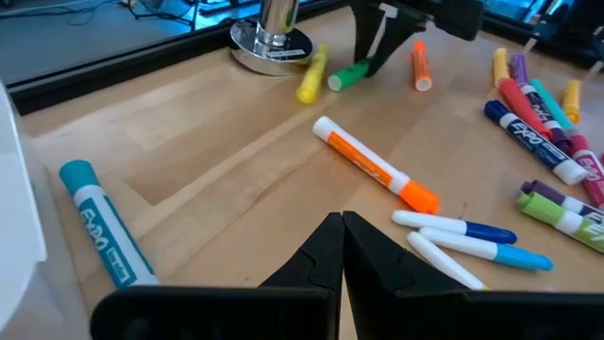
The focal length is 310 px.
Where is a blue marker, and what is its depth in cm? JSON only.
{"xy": [416, 220], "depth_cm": 22.5}
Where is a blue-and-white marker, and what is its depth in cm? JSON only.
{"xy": [126, 264], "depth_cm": 16.1}
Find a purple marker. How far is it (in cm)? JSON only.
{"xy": [538, 187], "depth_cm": 25.9}
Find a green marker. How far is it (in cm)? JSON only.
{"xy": [351, 75], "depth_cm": 35.7}
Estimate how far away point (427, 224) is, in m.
0.223
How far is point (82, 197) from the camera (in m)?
0.187
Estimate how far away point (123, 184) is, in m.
0.218
